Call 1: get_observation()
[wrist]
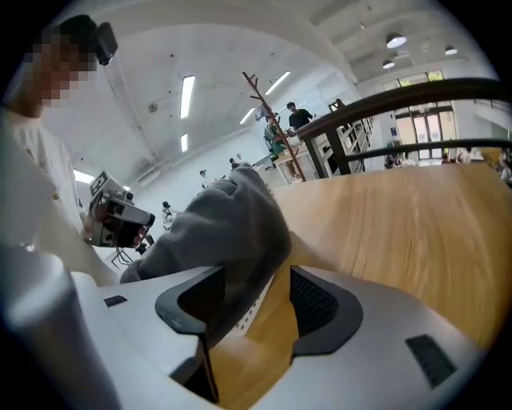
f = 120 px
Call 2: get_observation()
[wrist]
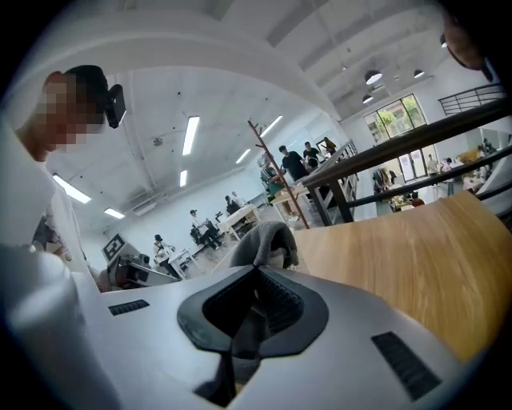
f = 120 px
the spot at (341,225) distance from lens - 55.4 cm
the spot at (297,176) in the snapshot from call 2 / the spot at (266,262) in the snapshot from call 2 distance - 315.2 cm
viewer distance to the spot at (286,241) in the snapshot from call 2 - 12.0 cm
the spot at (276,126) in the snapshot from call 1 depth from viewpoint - 92.1 cm
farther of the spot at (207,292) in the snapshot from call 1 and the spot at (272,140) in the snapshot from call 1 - The spot at (272,140) in the snapshot from call 1
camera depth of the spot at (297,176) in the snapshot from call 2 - 296.1 cm
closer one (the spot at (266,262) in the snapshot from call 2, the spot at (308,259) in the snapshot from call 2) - The spot at (266,262) in the snapshot from call 2
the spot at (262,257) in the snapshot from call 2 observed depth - 10.2 cm
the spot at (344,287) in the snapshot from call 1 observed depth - 6.0 cm
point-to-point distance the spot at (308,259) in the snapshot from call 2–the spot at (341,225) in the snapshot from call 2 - 26.1 cm
